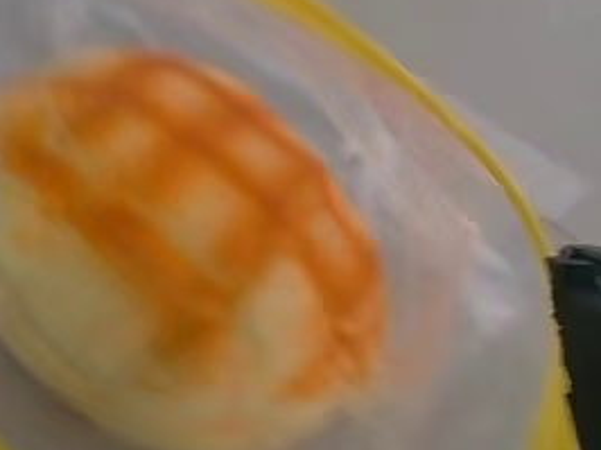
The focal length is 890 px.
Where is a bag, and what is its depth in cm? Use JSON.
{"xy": [251, 340], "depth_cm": 14.4}
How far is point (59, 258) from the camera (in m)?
0.146
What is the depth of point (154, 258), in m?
0.143
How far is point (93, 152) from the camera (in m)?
0.151
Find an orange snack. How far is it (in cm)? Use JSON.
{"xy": [166, 254], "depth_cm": 14.4}
